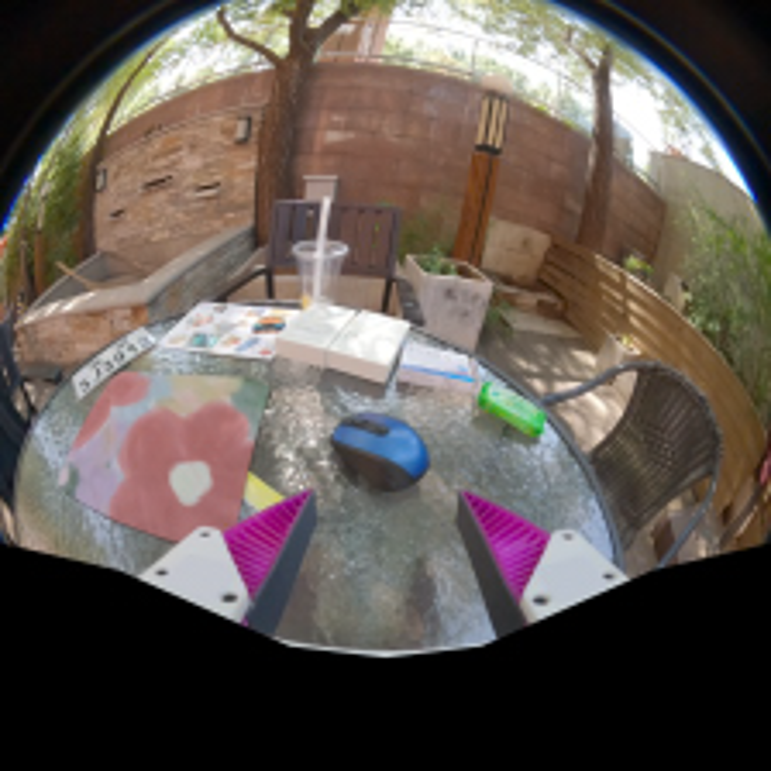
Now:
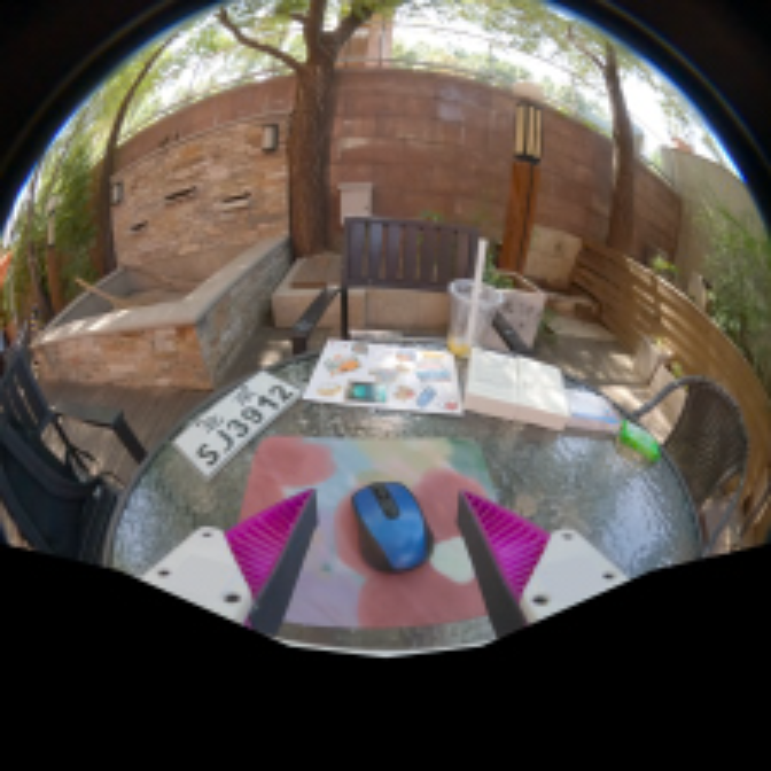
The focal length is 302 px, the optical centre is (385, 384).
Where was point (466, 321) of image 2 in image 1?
[308, 276]
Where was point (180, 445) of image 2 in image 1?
[74, 379]
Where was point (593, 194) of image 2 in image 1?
[567, 192]
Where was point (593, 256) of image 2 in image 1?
[561, 253]
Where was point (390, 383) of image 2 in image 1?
[224, 334]
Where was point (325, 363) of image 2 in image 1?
[187, 319]
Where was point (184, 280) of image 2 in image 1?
[153, 266]
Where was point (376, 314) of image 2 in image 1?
hidden
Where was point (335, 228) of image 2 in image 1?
hidden
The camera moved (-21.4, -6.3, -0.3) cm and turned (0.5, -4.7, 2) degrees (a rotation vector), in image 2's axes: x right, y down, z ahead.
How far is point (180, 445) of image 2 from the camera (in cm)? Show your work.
Match in image 1: (74, 379)
Lens distortion: too large to triangulate
Estimated depth ≈ 30.0 cm
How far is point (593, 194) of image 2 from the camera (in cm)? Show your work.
Match in image 1: (567, 192)
Lens distortion: too large to triangulate
Estimated depth ≈ 240.1 cm
